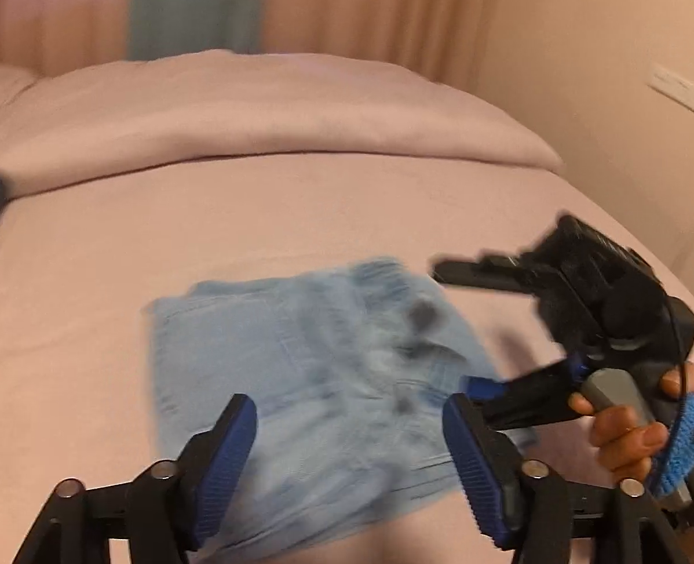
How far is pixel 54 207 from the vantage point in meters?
0.37

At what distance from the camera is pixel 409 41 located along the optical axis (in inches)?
45.46

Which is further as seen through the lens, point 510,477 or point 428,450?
point 428,450

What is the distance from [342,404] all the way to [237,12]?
1203 mm

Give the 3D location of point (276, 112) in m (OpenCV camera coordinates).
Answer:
(-0.114, -0.273, 0.525)

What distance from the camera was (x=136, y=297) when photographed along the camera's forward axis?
0.28m

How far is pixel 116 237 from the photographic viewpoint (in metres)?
0.34

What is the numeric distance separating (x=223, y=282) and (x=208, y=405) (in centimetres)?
11.8

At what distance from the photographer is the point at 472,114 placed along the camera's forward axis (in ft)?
2.32

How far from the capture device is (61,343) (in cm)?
22.3

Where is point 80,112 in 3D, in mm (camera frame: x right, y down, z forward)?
(-523, -342, 501)

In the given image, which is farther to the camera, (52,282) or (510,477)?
(52,282)

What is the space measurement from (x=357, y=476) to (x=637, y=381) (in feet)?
0.58

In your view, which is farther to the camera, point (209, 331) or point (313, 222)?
point (313, 222)

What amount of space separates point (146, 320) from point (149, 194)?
9.31 inches

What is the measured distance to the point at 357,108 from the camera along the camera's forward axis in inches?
22.93

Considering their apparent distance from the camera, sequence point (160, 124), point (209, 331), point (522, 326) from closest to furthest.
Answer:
point (209, 331) < point (522, 326) < point (160, 124)

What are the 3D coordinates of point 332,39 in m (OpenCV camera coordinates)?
(-0.056, -0.885, 1.089)

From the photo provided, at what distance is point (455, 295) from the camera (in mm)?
341

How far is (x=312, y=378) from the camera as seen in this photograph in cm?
23.6

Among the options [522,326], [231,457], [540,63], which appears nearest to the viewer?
[231,457]

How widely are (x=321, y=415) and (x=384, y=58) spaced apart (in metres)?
1.36

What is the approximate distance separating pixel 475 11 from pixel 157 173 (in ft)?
4.63
